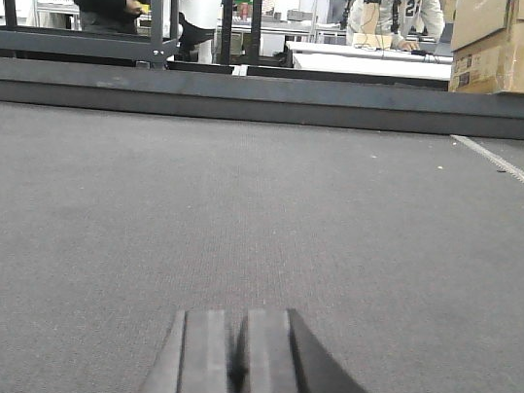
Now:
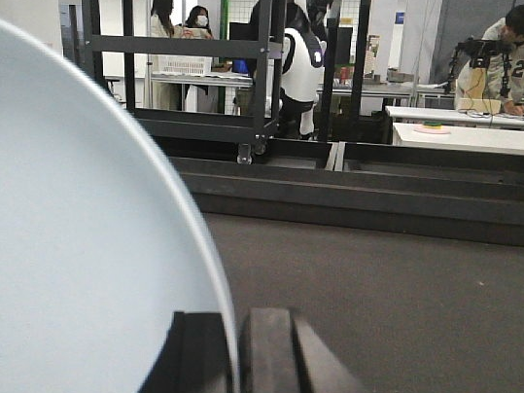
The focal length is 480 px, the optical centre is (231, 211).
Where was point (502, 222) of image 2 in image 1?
[393, 107]
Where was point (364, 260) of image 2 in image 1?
[265, 143]
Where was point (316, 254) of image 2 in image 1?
[217, 139]
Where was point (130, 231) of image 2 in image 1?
out of view
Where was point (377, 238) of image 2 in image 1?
[278, 128]
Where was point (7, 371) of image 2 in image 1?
out of view
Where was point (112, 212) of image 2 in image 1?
out of view
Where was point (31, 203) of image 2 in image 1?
out of view
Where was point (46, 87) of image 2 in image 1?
out of view
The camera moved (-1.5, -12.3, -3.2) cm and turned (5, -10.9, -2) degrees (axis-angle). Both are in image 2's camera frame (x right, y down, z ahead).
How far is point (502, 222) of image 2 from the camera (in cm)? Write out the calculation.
Match in image 1: (393, 107)
Lens distortion: small
Corrected for the turn = (393, 107) rotated by (-5, 10.9, 2) degrees = (503, 151)
Parallax in y = 151 - 222 = -71 px
Pixels from centre = 151 - 211 = -60 px
Depth = (focal length · move down - pixels from centre · move ahead) / parallax = (480 · (-12.3) - (-60) · (-3.2)) / (-71) = (-5904 - 192) / (-71) = -6096 / (-71) = 85.9 cm
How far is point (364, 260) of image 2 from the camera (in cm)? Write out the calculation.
Match in image 1: (265, 143)
Lens distortion: small
Corrected for the turn = (265, 143) rotated by (-5, 10.9, 2) degrees = (360, 187)
Parallax in y = 187 - 260 = -73 px
Pixels from centre = 187 - 211 = -24 px
Depth = (focal length · move down - pixels from centre · move ahead) / parallax = (480 · (-12.3) - (-24) · (-3.2)) / (-73) = (-5904 - 76.8) / (-73) = -5980.8 / (-73) = 81.9 cm
